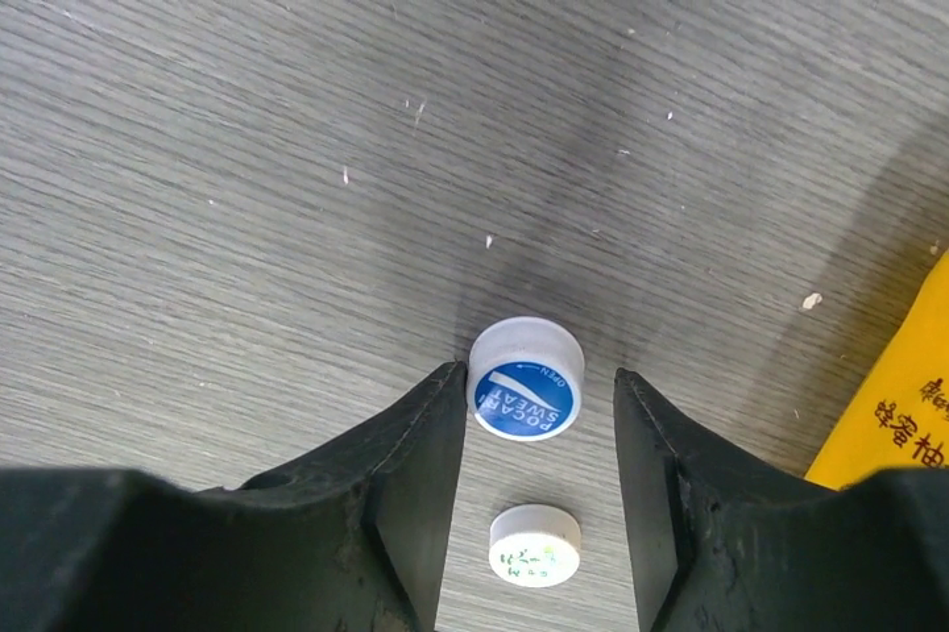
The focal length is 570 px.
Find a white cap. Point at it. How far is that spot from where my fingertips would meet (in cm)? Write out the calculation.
Where the fingertips would meet: at (536, 382), depth ≈ 14.9 cm
White cap: at (535, 532), depth ≈ 17.7 cm
Forward = object depth − fingertip depth = 17.7 − 14.9 = 2.8 cm
Right of the fingertips ≈ -0.1 cm
Down from the fingertips ≈ 5.0 cm
Straight-line distance = √(forward² + right² + down²) = √(2.8² + (-0.1)² + 5.0²) = 5.7 cm
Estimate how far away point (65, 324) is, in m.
0.15
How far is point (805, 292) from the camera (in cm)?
14.0
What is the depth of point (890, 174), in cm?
12.3
